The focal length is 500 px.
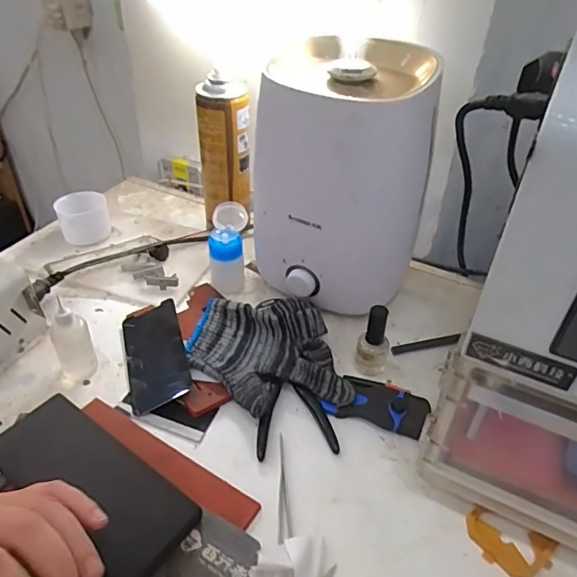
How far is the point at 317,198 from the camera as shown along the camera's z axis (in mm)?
492

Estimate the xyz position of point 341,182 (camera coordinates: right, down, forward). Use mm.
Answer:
(51, -100, 474)

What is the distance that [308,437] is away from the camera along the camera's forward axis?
0.465 m

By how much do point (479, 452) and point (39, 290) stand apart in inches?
19.04

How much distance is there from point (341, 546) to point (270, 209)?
328 mm

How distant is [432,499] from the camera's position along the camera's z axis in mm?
420

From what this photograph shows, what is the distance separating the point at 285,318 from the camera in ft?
1.779

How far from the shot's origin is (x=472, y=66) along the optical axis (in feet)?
1.709

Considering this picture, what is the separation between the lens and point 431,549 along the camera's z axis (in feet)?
1.276

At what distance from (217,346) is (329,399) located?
128 millimetres

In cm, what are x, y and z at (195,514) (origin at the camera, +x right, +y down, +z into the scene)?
(-7.0, 17.1, 37.8)

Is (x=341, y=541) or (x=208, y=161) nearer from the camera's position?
(x=341, y=541)

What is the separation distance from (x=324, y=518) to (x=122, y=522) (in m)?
0.156

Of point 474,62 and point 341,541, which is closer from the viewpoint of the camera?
point 341,541

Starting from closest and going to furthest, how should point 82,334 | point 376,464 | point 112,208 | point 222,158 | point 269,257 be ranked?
point 376,464, point 82,334, point 269,257, point 222,158, point 112,208

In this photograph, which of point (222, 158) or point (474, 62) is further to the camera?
point (222, 158)

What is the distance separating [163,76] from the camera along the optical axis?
0.843m

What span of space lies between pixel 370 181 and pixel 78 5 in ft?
2.537

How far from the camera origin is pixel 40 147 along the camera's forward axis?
1280 mm

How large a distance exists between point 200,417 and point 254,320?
12.5 cm

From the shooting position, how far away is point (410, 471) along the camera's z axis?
0.439 metres

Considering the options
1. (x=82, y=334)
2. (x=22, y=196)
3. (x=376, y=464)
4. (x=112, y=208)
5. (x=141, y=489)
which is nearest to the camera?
(x=141, y=489)

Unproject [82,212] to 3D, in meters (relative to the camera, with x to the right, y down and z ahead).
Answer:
(-0.271, -0.100, 0.656)
